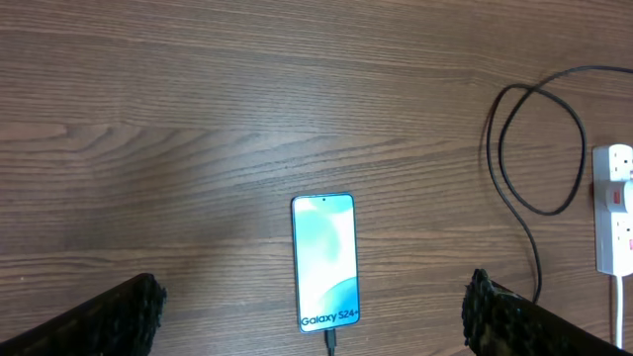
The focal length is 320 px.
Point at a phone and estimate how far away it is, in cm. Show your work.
Location: (324, 246)
Edges: (322, 195), (330, 327)
Size in pixels = sqrt((330 - 322)^2 + (327 - 195)^2) = 132 px
True size: about 15.6 cm
Distance from the camera = focal length * true size / size in pixels = 320 * 15.6 / 132 = 37.8 cm
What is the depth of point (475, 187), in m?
0.451
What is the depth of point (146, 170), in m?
0.329
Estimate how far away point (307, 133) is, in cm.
38.0
